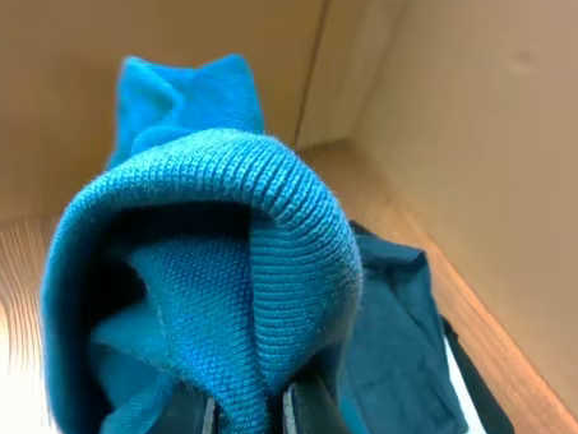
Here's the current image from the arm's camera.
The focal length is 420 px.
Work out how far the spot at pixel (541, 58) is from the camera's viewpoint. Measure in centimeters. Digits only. 41.1
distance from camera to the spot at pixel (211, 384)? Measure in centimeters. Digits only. 7.1
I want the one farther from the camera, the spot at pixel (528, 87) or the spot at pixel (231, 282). spot at pixel (528, 87)
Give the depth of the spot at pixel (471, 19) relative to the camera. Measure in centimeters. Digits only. 47.0
